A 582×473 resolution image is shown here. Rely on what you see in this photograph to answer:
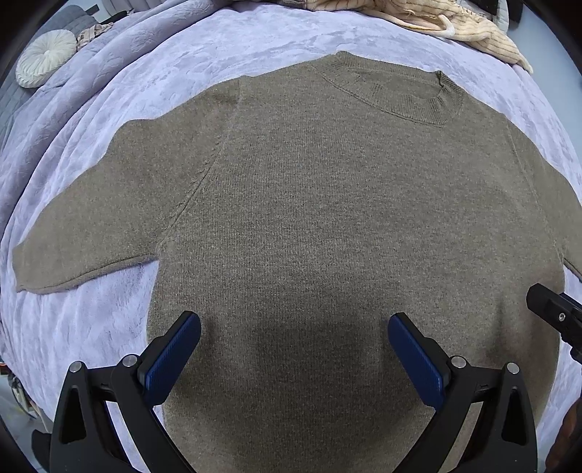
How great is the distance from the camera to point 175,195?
0.438 feet

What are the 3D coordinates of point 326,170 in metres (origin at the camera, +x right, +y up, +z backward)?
(0.021, 0.047, -0.133)

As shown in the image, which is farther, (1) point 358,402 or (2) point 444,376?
(1) point 358,402

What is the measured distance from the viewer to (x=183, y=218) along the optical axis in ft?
0.425

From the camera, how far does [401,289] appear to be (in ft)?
0.382

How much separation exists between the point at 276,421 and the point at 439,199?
0.178 meters

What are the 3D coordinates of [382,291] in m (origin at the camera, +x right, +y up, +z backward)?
(0.051, -0.025, -0.117)

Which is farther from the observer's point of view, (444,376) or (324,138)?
(324,138)

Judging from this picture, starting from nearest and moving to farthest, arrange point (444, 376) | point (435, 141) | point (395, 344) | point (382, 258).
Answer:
point (444, 376), point (395, 344), point (382, 258), point (435, 141)

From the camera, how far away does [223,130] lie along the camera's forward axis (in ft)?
0.468

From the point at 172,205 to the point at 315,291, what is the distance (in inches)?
4.18

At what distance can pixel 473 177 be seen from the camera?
5.22 inches

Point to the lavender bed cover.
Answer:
(108, 108)

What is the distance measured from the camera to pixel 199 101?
15.1 cm

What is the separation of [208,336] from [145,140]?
0.162 metres

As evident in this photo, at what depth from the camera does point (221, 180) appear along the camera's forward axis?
0.438 ft

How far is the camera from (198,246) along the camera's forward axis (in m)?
0.125

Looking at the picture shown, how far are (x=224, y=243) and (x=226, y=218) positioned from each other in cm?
1.5
